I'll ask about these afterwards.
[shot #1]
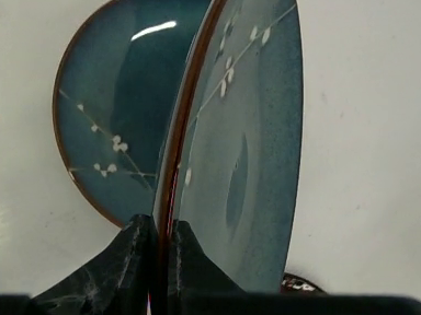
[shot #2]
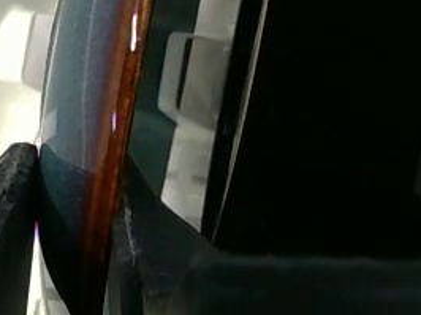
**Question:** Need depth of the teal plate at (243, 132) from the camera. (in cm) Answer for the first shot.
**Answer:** 19.3

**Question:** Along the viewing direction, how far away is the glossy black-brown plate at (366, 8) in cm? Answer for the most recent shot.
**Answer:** 11.9

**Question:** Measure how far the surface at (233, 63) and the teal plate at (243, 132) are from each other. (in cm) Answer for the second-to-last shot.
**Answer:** 3.4

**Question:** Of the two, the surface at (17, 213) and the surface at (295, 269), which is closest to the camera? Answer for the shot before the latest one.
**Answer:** surface at (17, 213)

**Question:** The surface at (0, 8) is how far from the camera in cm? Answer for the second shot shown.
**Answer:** 26.3

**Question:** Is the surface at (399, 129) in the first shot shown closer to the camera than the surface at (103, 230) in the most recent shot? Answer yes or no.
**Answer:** No.

